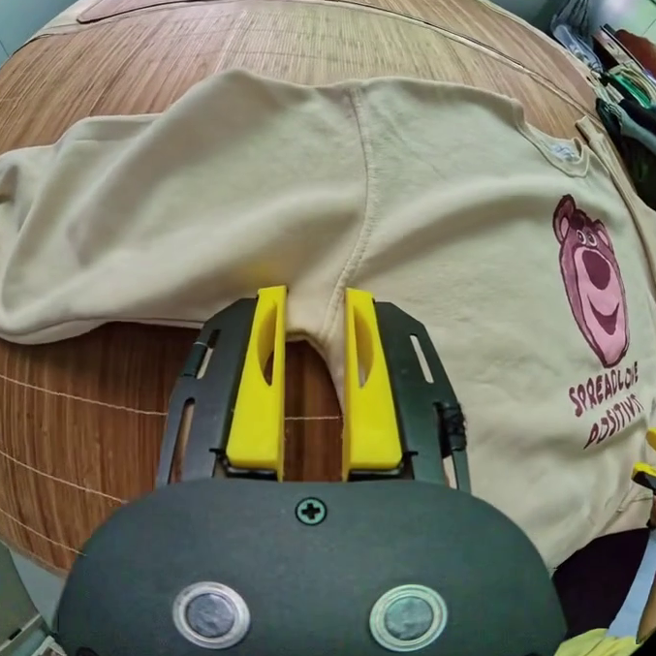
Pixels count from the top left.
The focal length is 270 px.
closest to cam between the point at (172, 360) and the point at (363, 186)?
the point at (172, 360)
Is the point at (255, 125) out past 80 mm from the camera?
yes
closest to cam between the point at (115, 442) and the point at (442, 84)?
the point at (115, 442)
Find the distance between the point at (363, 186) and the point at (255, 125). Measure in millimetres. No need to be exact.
105 mm
